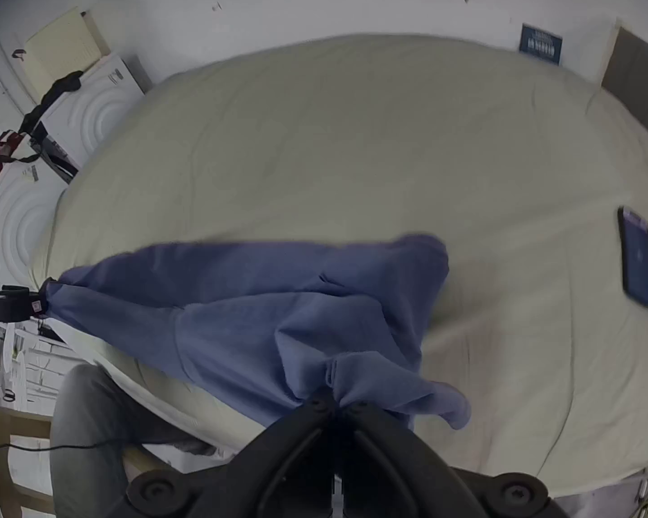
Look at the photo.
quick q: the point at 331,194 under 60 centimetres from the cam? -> yes
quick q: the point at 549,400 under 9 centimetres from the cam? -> no
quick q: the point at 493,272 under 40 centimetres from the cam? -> yes
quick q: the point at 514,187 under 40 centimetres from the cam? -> yes
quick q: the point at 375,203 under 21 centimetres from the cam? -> no
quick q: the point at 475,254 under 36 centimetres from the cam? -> yes
